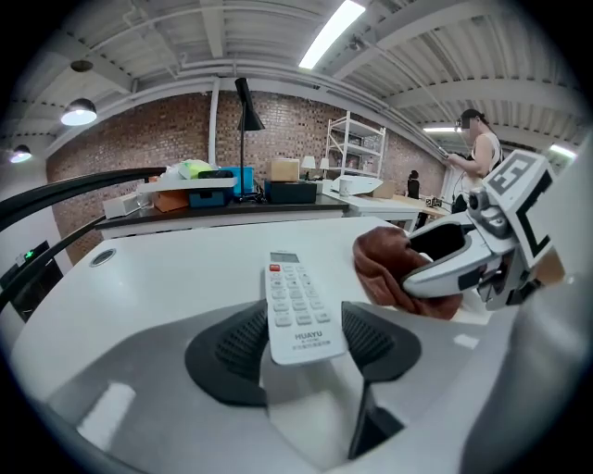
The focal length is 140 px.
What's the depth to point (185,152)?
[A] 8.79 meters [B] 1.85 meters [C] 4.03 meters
[B] 1.85 meters

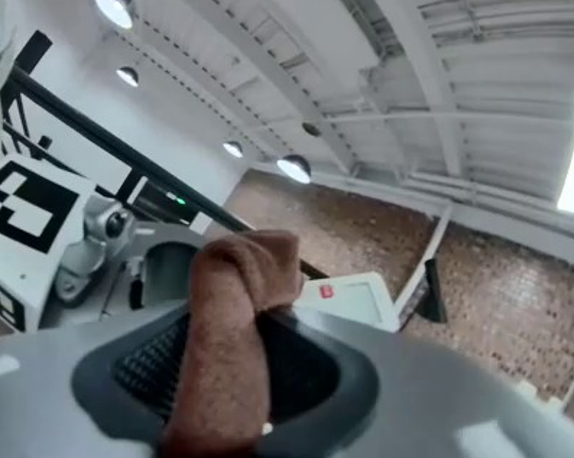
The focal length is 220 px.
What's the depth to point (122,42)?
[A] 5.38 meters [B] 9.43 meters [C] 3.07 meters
[C] 3.07 meters

